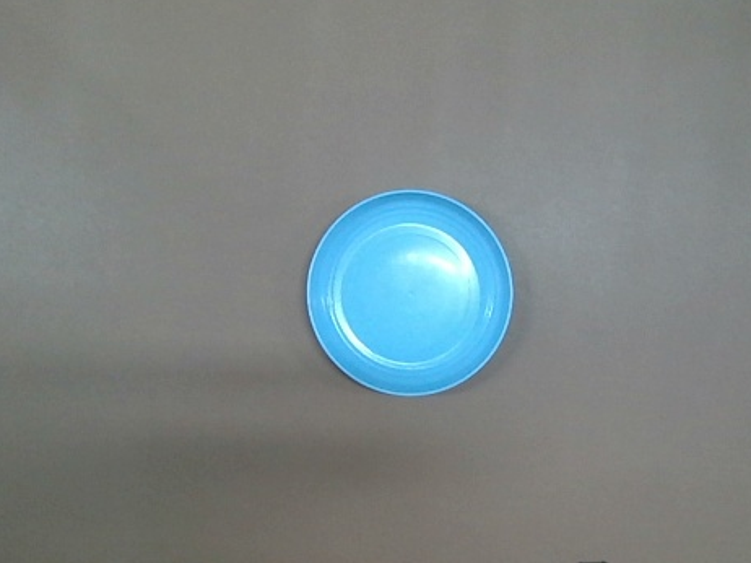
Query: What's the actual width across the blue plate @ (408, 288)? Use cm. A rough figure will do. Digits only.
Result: 20
